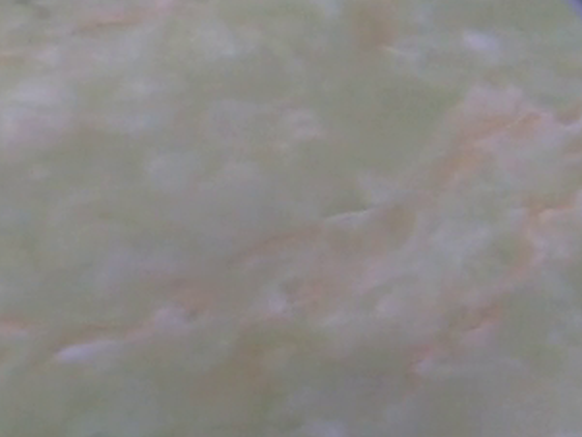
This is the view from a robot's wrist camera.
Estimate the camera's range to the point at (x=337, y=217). About 229 millimetres
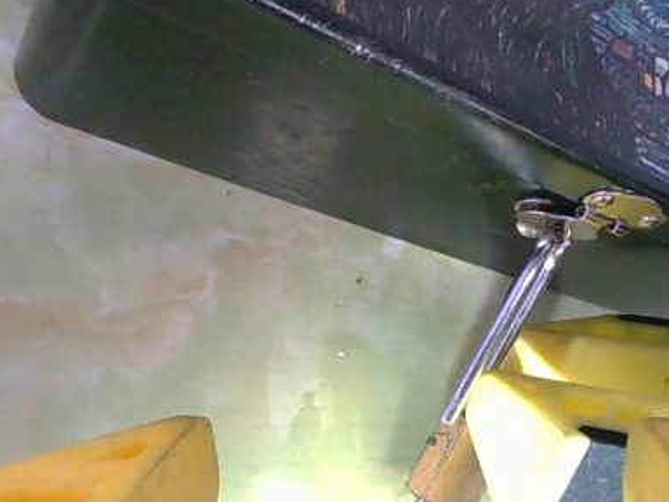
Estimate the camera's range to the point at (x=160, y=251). About 174 millimetres
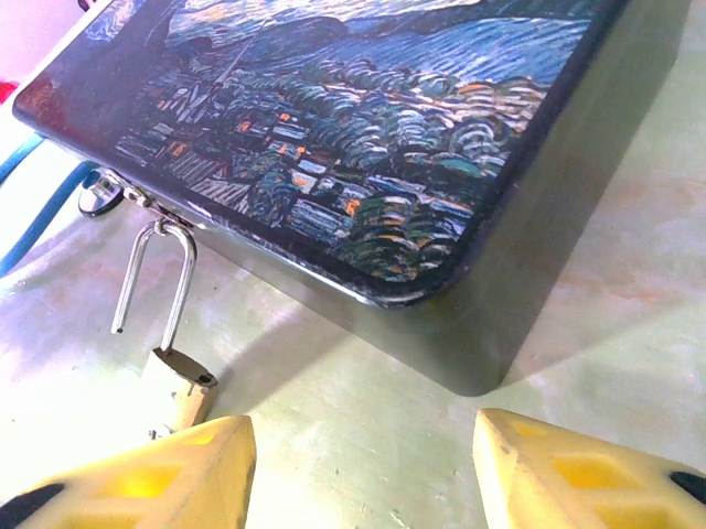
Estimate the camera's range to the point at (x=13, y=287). About 291 millimetres
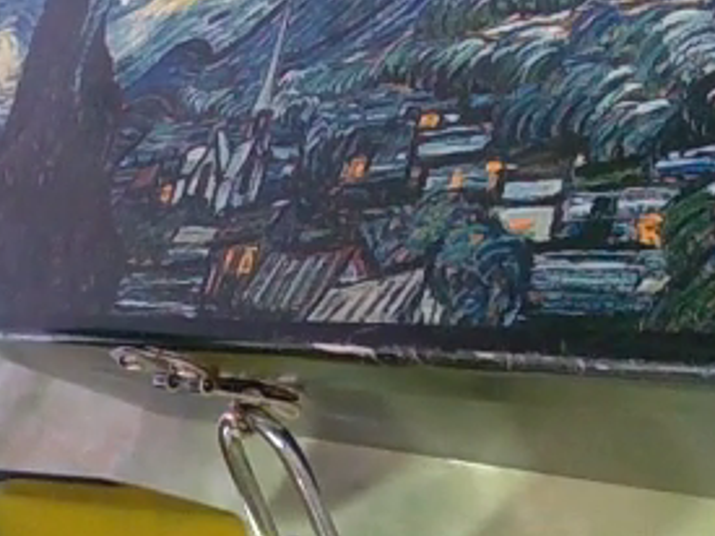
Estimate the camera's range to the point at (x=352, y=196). About 145 millimetres
